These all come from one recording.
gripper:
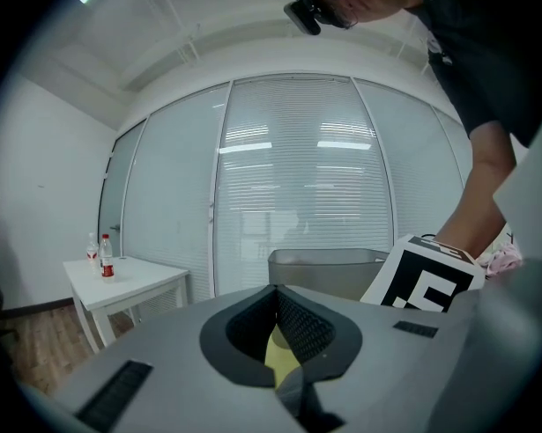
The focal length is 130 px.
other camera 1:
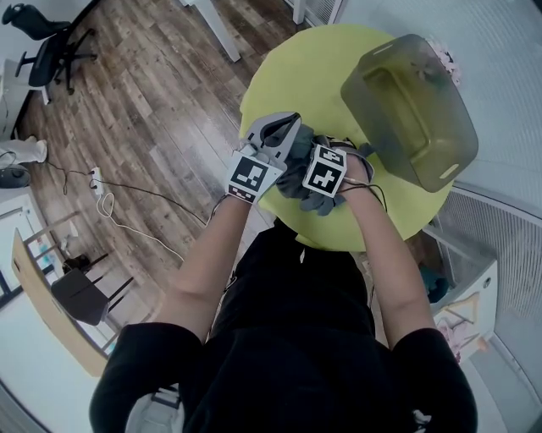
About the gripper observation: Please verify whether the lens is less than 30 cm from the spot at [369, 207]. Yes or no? No.
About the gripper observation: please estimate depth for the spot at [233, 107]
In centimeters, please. 87.5 cm.
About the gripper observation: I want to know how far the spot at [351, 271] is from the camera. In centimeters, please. 23.7 cm.
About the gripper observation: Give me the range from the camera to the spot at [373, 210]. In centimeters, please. 65.5 cm.
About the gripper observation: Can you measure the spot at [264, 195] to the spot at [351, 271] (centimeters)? 60.6 cm.
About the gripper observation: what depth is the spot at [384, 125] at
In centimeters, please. 69.3 cm.
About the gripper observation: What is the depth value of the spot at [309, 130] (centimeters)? 76.3 cm.
